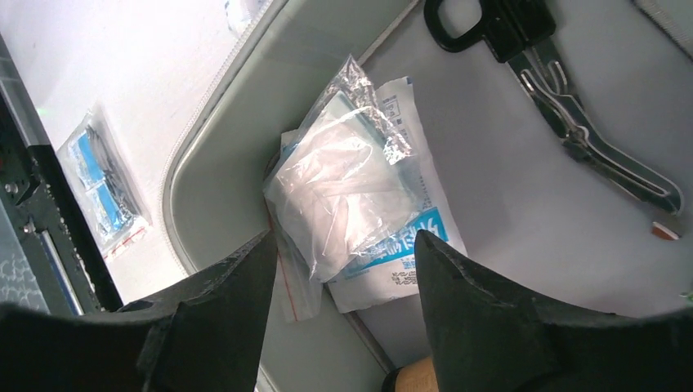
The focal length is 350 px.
What distance is the spot at column 277, row 229 from the camera at? Answer in a sentence. Answer: The depth is 21.6 cm.
What distance is the spot at column 187, row 37 from the camera at? Answer in a sentence. Answer: The depth is 25.5 cm.
What distance is the spot at column 220, row 334 from the camera at? Answer in a sentence. Answer: The depth is 8.3 cm.
